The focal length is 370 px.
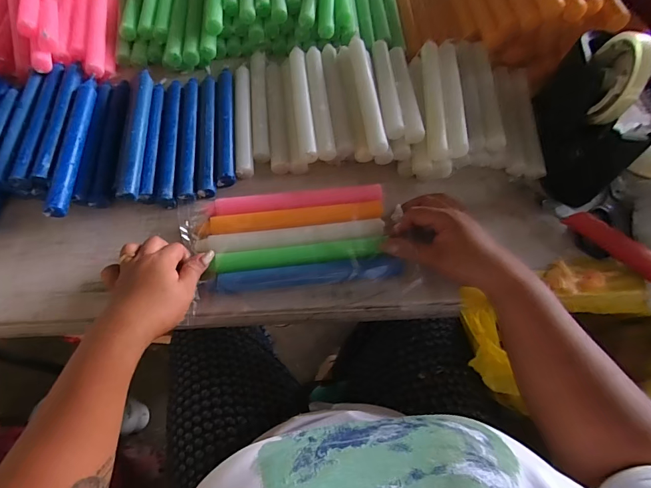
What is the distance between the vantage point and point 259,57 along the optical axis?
54.1 cm

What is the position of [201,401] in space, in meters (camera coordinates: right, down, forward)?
(-0.164, 0.205, 0.469)

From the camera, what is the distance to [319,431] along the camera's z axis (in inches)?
11.05

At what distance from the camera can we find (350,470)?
23.3 centimetres

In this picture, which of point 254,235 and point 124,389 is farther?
point 254,235

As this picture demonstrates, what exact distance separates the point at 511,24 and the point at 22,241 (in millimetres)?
681

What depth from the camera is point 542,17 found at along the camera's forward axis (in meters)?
0.494

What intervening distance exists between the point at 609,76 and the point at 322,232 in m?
0.356

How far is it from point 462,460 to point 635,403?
0.640ft

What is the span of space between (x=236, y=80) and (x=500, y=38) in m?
0.376

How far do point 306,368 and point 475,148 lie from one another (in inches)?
35.63

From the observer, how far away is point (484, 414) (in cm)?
48.9

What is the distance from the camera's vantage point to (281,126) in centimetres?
48.0

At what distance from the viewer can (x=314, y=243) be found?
39.4 centimetres

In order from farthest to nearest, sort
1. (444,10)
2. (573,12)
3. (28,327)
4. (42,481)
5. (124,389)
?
(444,10)
(573,12)
(28,327)
(124,389)
(42,481)

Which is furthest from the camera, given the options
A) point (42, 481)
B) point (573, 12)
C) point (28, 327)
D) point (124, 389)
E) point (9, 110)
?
point (573, 12)

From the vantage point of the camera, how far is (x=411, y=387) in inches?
20.06

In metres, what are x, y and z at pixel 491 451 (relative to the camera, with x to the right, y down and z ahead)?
(0.104, 0.132, 0.249)

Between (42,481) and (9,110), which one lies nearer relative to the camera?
(42,481)

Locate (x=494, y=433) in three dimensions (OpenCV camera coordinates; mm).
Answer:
(119, 135, 280)

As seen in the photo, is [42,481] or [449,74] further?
[449,74]

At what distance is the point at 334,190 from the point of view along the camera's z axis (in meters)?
0.451

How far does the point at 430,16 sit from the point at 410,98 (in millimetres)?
247
